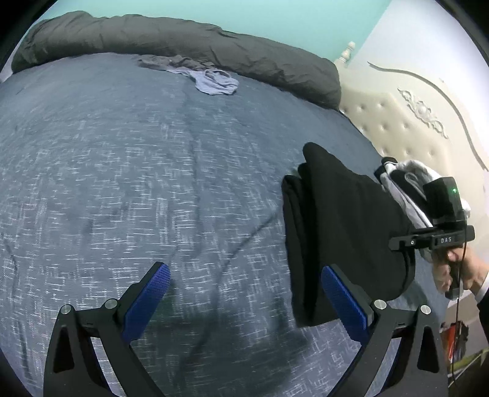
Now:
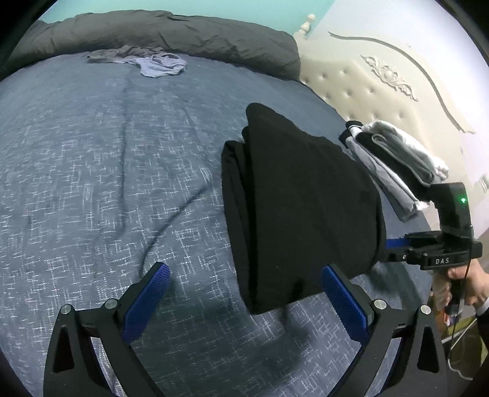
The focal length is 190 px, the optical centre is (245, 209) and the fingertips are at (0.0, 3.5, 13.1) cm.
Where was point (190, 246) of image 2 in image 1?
[259, 270]
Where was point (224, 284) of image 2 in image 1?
[284, 304]
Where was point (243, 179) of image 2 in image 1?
[303, 213]
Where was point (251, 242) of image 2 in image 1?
[309, 270]
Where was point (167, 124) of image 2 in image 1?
[232, 148]
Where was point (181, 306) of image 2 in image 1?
[248, 322]
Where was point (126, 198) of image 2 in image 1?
[201, 219]
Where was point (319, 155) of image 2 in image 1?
[364, 194]
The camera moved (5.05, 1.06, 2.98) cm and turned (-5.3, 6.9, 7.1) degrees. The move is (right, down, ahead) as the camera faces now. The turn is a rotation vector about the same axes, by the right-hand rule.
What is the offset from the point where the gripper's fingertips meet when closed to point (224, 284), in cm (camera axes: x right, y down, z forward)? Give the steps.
In image 1: (284, 304)
Lens distortion: too large to triangulate
Depth: about 16.8 cm
Right of the camera: about -1.9 cm
Down from the camera: about 7.0 cm
From the fingertips = (right, down, depth) - fingertips = (-1.9, 7.0, 16.8) - (0.0, 3.5, 13.1) = (-1.9, 3.5, 3.7) cm
Between the fingers? no
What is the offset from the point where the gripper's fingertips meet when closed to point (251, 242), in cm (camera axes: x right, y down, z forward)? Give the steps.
In image 1: (309, 270)
Lens distortion: too large to triangulate
Depth: about 18.8 cm
Right of the camera = (x - centre x) * depth / focal length = (251 - 245) * 18.8 / 190 = 0.6 cm
Down from the camera = (y - centre y) * depth / focal length = (242 - 209) * 18.8 / 190 = 3.3 cm
From the fingertips = (right, down, depth) - fingertips = (0.6, 3.3, 18.8) - (0.0, 3.5, 13.1) = (0.6, -0.2, 5.7) cm
Between the fingers? no
